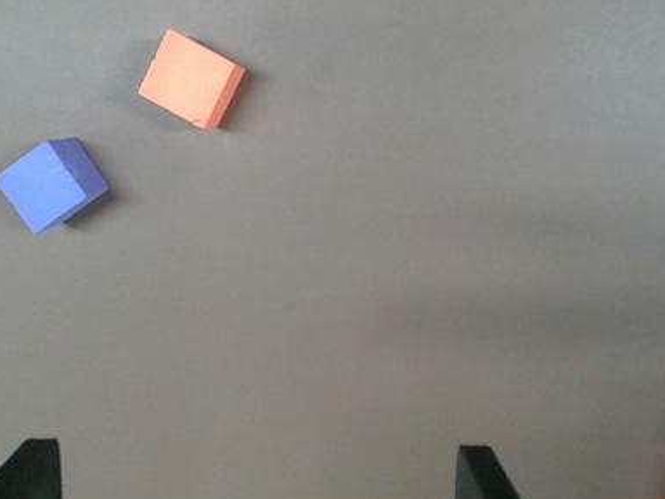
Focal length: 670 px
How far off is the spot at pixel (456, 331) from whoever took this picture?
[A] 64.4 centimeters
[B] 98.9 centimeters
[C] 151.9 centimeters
A
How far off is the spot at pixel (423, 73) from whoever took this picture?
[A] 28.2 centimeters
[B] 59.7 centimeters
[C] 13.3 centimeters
B
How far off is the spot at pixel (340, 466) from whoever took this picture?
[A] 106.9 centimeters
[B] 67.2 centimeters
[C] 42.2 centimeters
B
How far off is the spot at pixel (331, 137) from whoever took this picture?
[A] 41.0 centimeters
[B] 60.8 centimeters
B
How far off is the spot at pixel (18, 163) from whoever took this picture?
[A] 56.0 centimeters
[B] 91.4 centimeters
A
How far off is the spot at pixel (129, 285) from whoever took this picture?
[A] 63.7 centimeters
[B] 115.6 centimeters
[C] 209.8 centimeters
A
